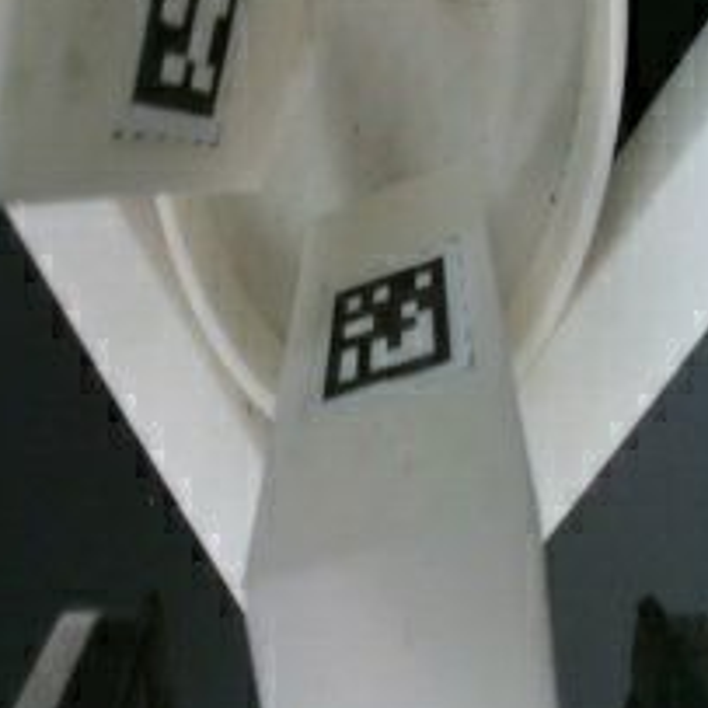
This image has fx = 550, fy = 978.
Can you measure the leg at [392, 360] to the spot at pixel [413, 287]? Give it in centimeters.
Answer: 1.3 cm
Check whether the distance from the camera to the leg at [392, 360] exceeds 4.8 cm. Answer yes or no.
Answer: Yes
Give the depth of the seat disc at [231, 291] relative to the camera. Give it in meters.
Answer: 0.136 m
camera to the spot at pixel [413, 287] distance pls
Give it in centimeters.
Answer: 9.4 cm
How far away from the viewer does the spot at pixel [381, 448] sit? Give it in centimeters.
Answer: 7.3 cm
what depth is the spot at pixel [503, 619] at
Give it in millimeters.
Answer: 63 mm
